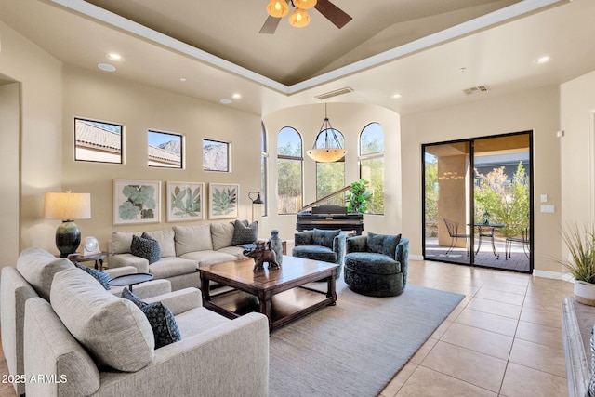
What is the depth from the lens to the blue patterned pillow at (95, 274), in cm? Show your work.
Edges: (75, 262), (110, 289)
Actual span parallel to the image plane ≈ 34.0 cm
Span in pixels = √((110 − 75)² + (289 − 262)²) = 44 px
Focal length ≈ 290 px
Depth = focal length × actual span ÷ span in pixels = 290 × 34.0 ÷ 44 = 224.1 cm
